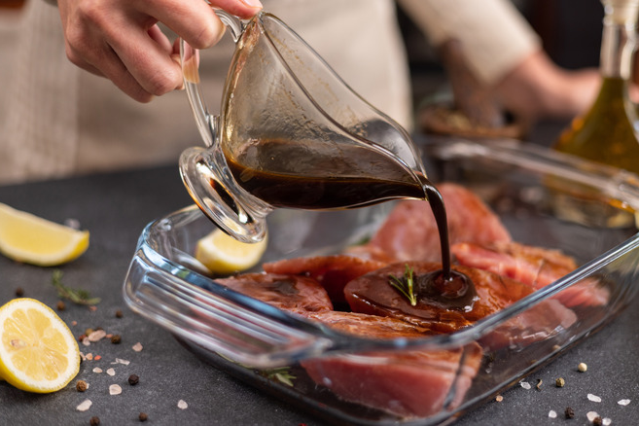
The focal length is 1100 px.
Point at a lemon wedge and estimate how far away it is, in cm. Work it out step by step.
Position in the image: (228, 253)
Endpoints: (195, 251), (262, 255)
Apparent size = √((262 - 195)² + (255 - 251)²) = 67 px
True size ≈ 4.5 cm
Distance = focal length · true size / apparent size = 1100 · 4.5 / 67 = 73.9 cm
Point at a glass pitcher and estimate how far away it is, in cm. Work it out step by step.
Position in the image: (289, 136)
Endpoints: (186, 89), (423, 193)
Apparent size = √((423 - 186)² + (193 - 89)²) = 259 px
True size ≈ 15.6 cm
Distance = focal length · true size / apparent size = 1100 · 15.6 / 259 = 66.3 cm
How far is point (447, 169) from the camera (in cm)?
93.4
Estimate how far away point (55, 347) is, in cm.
66.1
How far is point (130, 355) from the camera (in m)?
0.69
